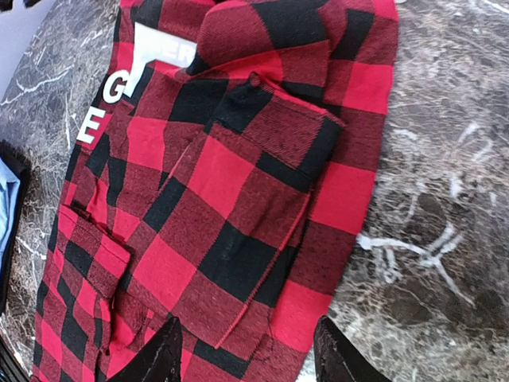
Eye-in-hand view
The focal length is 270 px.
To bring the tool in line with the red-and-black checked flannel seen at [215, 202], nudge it left.
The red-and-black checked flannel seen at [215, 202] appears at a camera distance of 16.5 cm.
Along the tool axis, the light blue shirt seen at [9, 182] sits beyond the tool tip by 16.2 cm.
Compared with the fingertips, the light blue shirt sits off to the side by 29.2 cm left.
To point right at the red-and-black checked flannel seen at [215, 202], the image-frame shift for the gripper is up.
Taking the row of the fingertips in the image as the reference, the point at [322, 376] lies below it.
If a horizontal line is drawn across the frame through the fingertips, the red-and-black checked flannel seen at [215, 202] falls above it.
